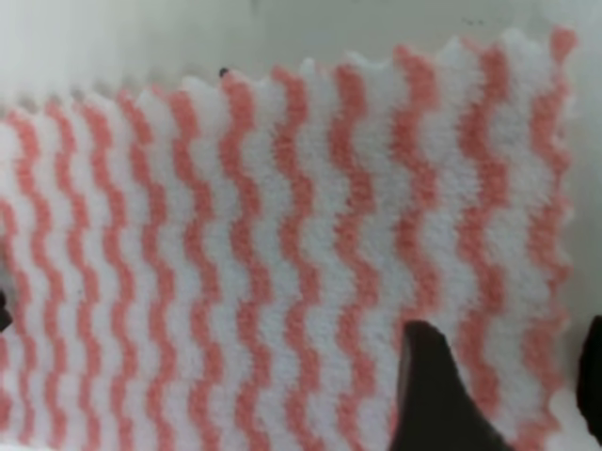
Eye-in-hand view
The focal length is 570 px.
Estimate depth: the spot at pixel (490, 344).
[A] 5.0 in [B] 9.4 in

[A] 5.0 in

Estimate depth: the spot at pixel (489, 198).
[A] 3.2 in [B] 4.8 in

[B] 4.8 in

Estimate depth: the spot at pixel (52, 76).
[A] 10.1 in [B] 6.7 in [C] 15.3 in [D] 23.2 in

[B] 6.7 in

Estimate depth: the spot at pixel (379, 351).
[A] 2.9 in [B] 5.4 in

[B] 5.4 in

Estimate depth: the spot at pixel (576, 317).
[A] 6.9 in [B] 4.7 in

[B] 4.7 in

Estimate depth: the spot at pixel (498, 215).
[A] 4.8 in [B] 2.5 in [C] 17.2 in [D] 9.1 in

[A] 4.8 in

